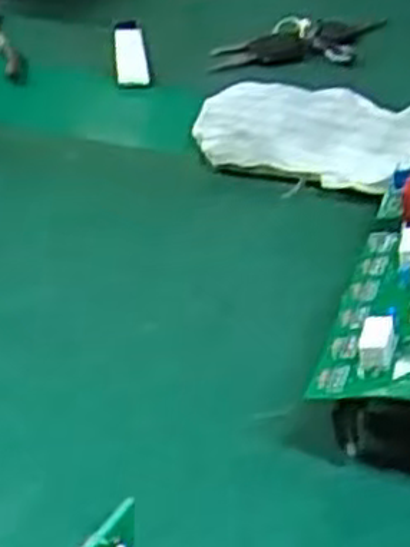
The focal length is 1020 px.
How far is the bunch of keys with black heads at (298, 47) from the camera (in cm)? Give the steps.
Edges: (211, 70), (386, 20)
Actual size ≈ 13.4 cm
Size in the image = √((386 - 211)² + (70 - 20)²) = 182 px
Distance = focal length × actual size / size in the image = 1020 × 13.4 / 182 = 75.1 cm
